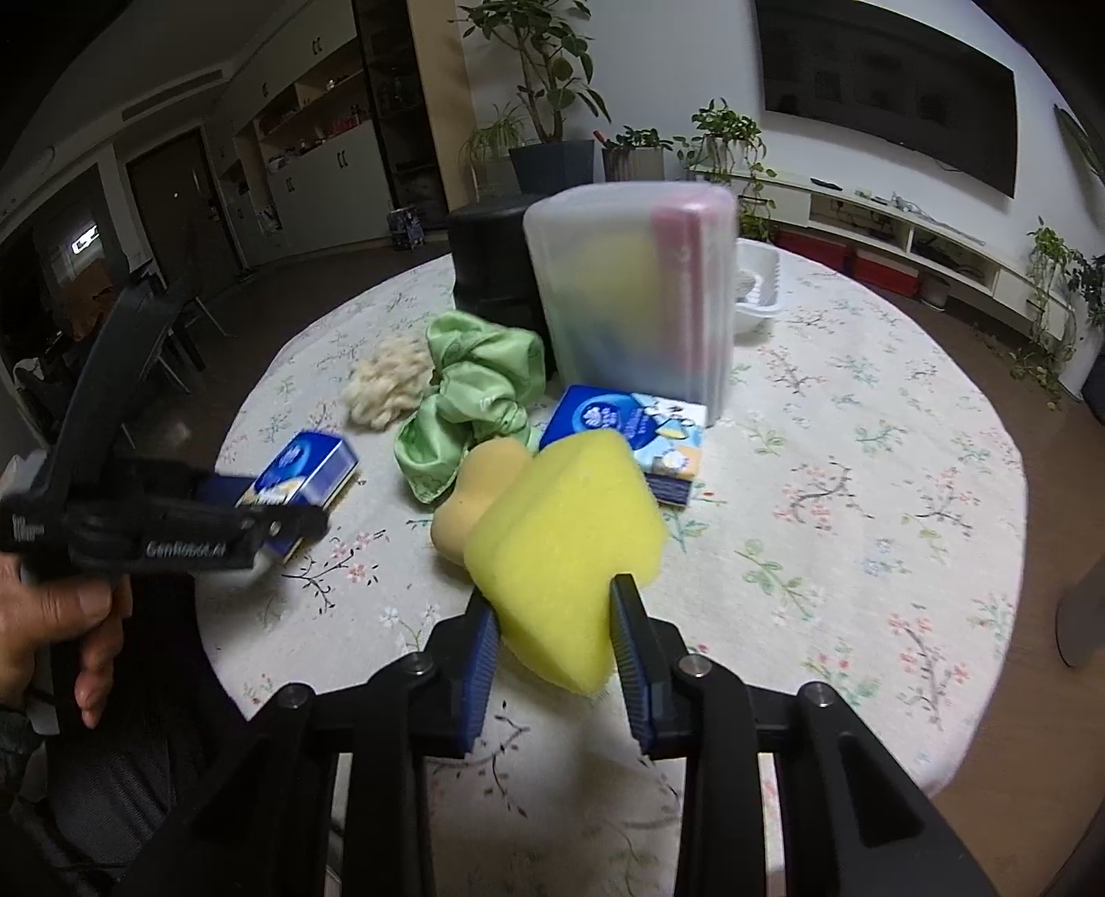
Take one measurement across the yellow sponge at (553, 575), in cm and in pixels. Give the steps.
True size: about 7.2 cm
Endpoints: (516, 656), (620, 435)
Apparent size = sqrt((620 - 516)^2 + (656 - 435)^2) = 244 px
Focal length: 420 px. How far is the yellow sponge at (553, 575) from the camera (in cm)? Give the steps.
Depth = focal length * true size / apparent size = 420 * 7.2 / 244 = 12.4 cm
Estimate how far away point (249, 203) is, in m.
2.776
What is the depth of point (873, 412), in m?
0.220
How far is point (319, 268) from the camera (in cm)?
253.2
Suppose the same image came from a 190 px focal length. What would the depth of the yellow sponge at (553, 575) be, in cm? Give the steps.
Depth = focal length * true size / apparent size = 190 * 7.2 / 244 = 5.6 cm
